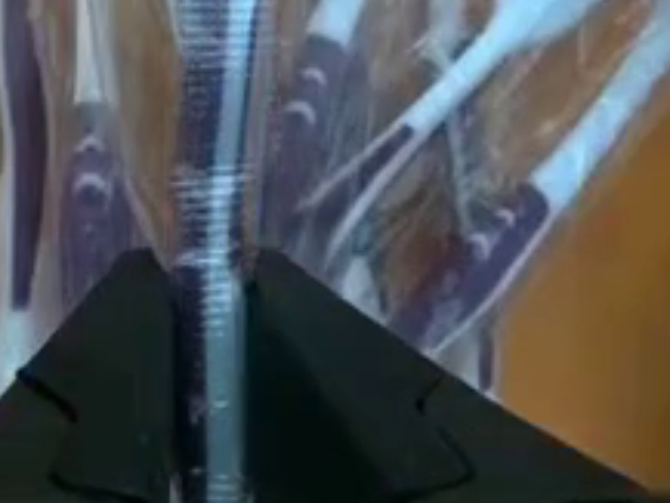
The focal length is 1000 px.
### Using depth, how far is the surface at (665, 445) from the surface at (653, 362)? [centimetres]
1.7 centimetres

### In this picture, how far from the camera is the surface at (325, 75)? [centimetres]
14.7 centimetres

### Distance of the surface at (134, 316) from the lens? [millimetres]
87 millimetres

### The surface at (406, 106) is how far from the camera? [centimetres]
15.5 centimetres

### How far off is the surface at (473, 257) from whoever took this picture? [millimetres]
165 millimetres

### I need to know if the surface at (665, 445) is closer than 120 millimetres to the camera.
No

